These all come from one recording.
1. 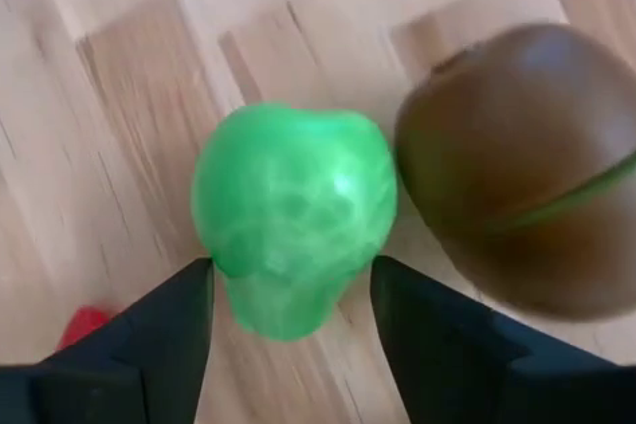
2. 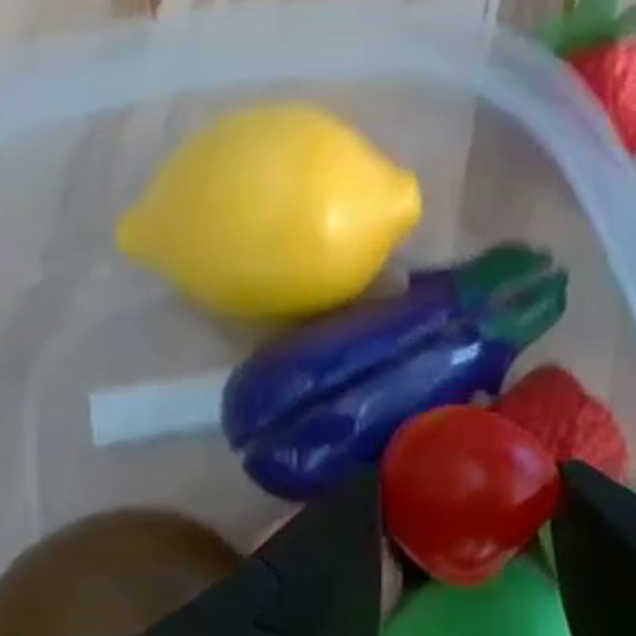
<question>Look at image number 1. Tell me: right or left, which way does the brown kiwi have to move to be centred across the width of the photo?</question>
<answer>left</answer>
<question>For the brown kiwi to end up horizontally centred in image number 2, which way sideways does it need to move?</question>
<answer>right</answer>
